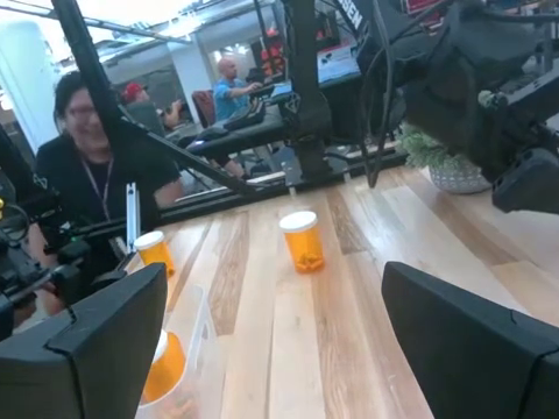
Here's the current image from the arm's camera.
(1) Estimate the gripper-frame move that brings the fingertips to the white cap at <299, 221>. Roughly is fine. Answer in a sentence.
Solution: Using the gripper's own axes, the move from the fingertips to the white cap at <299, 221> is 2 in to the right, 4 in down and 13 in forward.
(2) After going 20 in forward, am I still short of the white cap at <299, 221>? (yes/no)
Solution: no
